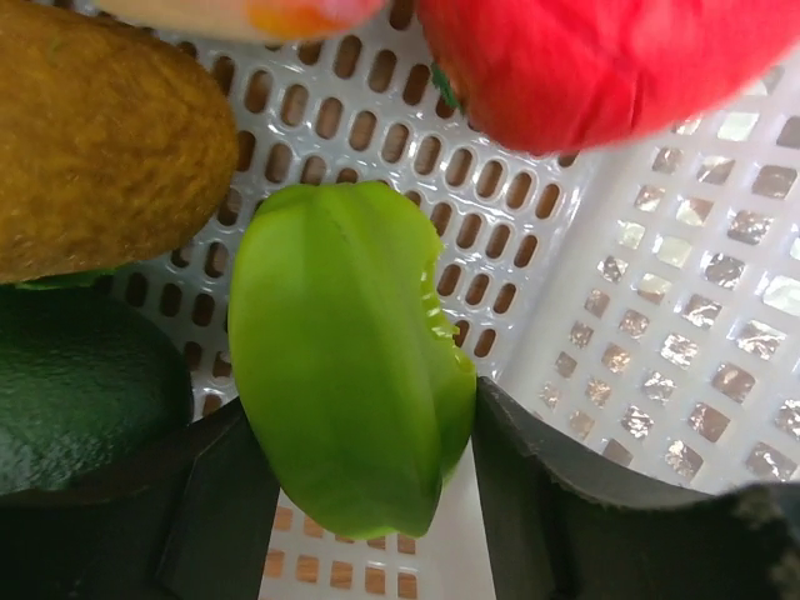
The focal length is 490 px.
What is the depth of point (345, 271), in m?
0.091
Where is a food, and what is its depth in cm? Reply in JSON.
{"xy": [356, 381], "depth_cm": 9.6}
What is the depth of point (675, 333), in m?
0.113
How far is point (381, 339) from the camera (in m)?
0.094
